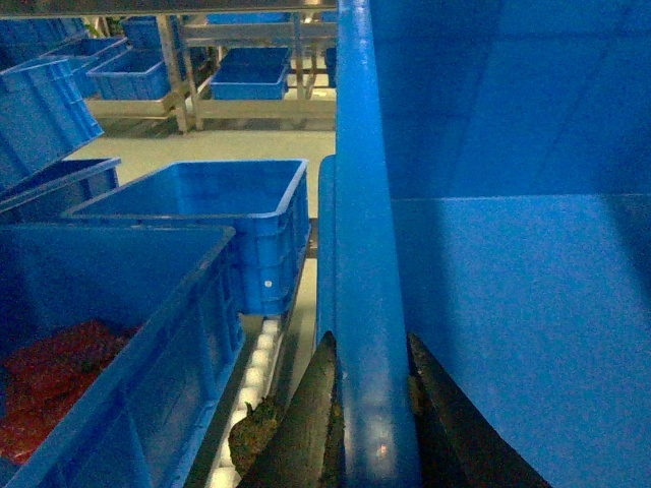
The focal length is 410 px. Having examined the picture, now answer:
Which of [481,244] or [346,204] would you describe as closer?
[346,204]

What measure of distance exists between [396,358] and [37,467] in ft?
0.702

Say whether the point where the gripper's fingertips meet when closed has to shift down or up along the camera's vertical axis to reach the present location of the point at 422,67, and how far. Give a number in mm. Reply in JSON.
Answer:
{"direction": "up", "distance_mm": 127}

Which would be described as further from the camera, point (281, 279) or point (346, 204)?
point (281, 279)

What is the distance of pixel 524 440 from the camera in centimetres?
21.8

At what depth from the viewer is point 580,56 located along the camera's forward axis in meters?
0.224

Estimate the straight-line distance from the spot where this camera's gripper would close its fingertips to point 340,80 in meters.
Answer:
0.100

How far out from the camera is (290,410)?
0.237 ft

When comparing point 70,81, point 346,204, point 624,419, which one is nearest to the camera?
point 346,204

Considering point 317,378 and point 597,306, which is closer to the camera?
point 317,378

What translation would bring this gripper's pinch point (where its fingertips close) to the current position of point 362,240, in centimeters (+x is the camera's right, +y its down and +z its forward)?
(-0.2, -2.6, 0.4)

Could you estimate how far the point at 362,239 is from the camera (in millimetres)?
104

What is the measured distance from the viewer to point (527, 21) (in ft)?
0.690

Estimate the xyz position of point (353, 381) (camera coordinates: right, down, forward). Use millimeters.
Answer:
(4, 26, 83)

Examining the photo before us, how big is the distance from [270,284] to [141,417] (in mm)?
314

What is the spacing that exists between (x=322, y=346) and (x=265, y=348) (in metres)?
0.505

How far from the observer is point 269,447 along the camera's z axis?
0.066 metres

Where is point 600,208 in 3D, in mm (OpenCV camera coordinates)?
(199, -33, 307)

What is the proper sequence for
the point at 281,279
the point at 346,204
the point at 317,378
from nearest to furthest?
1. the point at 317,378
2. the point at 346,204
3. the point at 281,279

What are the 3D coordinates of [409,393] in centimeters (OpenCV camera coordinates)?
(1.4, 2.7, 8.0)

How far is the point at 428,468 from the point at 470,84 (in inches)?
8.84

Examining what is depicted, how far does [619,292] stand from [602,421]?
0.305 ft

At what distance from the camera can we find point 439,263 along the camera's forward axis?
287 millimetres

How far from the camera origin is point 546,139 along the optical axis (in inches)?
10.78

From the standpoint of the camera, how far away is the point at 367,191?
114 mm

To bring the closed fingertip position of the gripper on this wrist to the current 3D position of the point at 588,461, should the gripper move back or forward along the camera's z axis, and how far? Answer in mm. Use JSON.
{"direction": "forward", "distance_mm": 110}

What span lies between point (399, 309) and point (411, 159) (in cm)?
21.4
